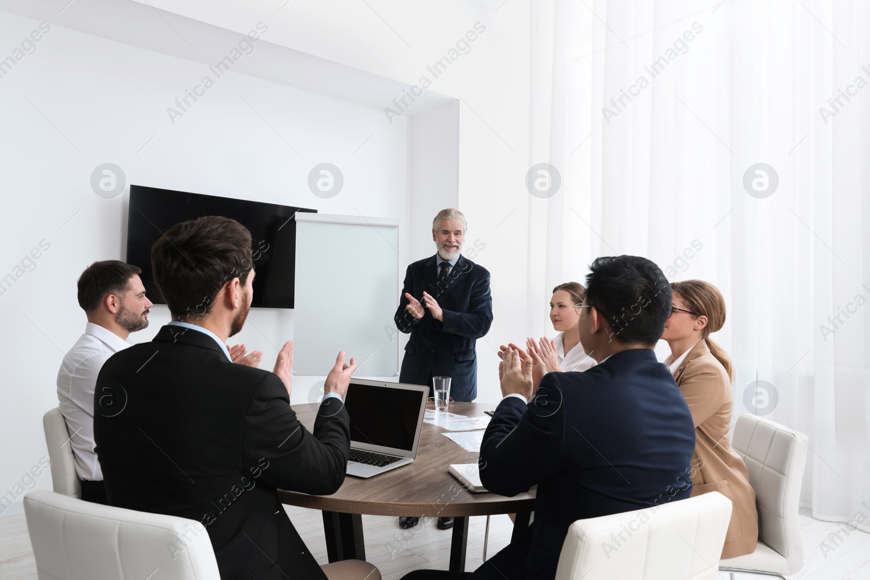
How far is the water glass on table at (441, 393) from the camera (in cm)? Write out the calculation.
Endpoints: (442, 376), (440, 410)
Real size ~ 15.3 cm
Size in the image = sqrt((442 - 440)**2 + (410 - 376)**2) = 34 px
Focal length ~ 580 px
Depth = focal length * real size / size in the image = 580 * 15.3 / 34 = 261.0 cm
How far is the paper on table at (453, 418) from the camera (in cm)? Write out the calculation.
Endpoints: (423, 418), (487, 424)
Real size ~ 27.4 cm
Size in the image = sqrt((487 - 423)**2 + (424 - 418)**2) = 64 px
Depth = focal length * real size / size in the image = 580 * 27.4 / 64 = 248.3 cm
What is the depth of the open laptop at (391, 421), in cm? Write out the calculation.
Endpoints: (366, 379), (366, 477)
Real size ~ 33.0 cm
Size in the image = 477 - 379 = 98 px
Depth = focal length * real size / size in the image = 580 * 33.0 / 98 = 195.3 cm
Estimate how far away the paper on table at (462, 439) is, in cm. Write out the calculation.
Endpoints: (441, 434), (483, 431)
Real size ~ 15.5 cm
Size in the image = sqrt((483 - 441)**2 + (434 - 431)**2) = 42 px
Depth = focal length * real size / size in the image = 580 * 15.5 / 42 = 214.0 cm
